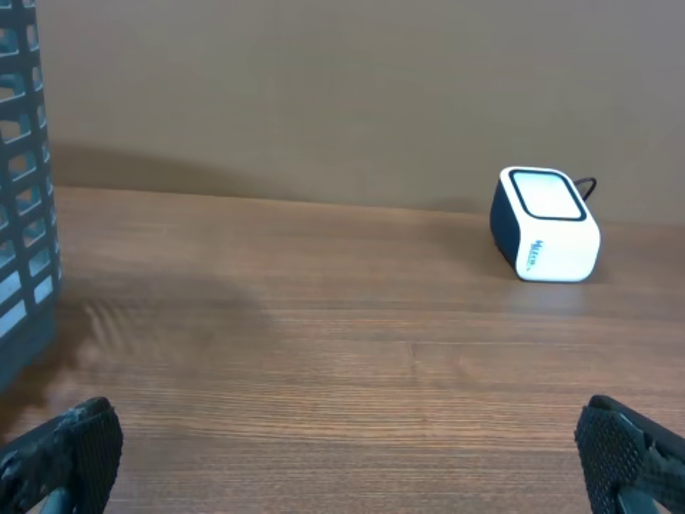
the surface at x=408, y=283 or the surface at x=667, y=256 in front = The surface at x=408, y=283.
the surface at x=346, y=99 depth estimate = 56.3 cm.
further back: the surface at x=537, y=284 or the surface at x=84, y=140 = The surface at x=84, y=140.
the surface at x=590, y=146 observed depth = 59.6 cm.
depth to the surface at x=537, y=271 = 48.5 cm.
